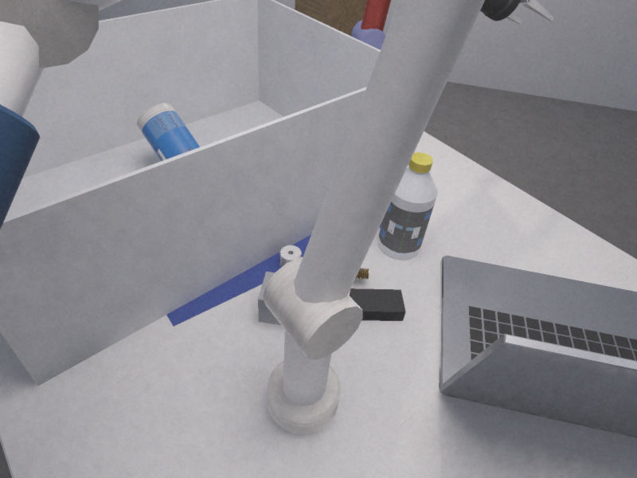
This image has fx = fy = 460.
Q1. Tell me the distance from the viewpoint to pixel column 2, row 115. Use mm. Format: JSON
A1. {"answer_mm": 228}

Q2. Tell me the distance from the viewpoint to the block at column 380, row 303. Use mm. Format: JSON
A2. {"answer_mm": 607}

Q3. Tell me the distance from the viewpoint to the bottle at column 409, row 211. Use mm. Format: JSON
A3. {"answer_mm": 630}

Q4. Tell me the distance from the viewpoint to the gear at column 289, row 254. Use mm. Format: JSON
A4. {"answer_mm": 655}

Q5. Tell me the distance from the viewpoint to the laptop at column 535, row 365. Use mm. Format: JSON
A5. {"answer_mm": 381}

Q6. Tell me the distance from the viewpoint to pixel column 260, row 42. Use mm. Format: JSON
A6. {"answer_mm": 925}

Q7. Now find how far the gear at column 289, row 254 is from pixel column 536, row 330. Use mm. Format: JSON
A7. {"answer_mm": 345}

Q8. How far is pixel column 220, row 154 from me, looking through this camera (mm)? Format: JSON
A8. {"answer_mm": 504}

